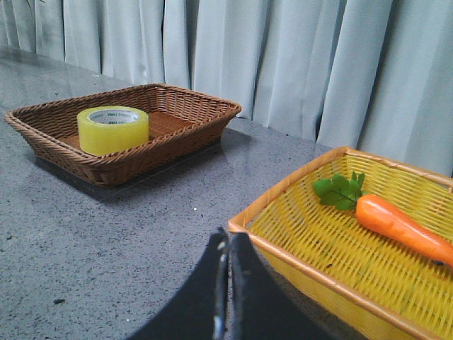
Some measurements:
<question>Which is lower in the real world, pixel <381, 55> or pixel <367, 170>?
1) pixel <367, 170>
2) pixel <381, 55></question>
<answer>1) pixel <367, 170></answer>
